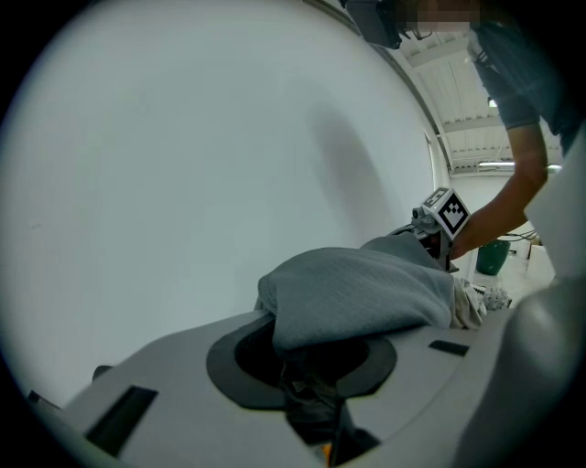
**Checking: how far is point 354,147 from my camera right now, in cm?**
46.0 cm

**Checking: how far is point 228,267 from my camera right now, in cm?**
30.2 cm

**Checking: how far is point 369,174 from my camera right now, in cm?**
50.3 cm

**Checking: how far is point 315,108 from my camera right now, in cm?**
36.8 cm

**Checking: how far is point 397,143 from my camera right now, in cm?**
60.6 cm

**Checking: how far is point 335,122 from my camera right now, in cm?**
41.1 cm

